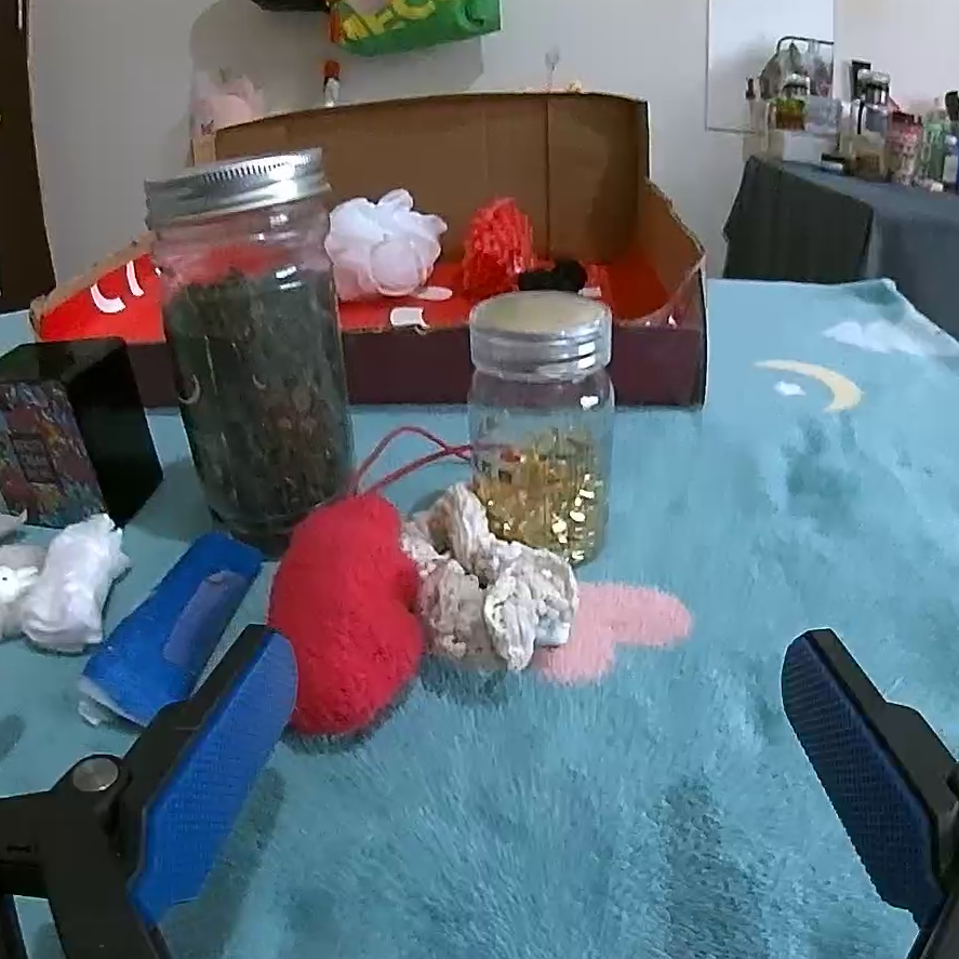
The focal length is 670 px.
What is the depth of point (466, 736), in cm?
15.0
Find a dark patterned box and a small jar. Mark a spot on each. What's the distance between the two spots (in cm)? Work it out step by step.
Dark patterned box: pixel (56, 414), depth ≈ 19.5 cm
Small jar: pixel (537, 346), depth ≈ 17.4 cm
Gap across the image ≈ 17.3 cm
Depth gap = 19.5 - 17.4 = 2.1 cm
Straight-line distance = √(gap across the image² + depth gap²) = √(17.3² + 2.1²) = 17.4 cm
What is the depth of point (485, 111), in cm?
46.4
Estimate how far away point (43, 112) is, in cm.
128.0
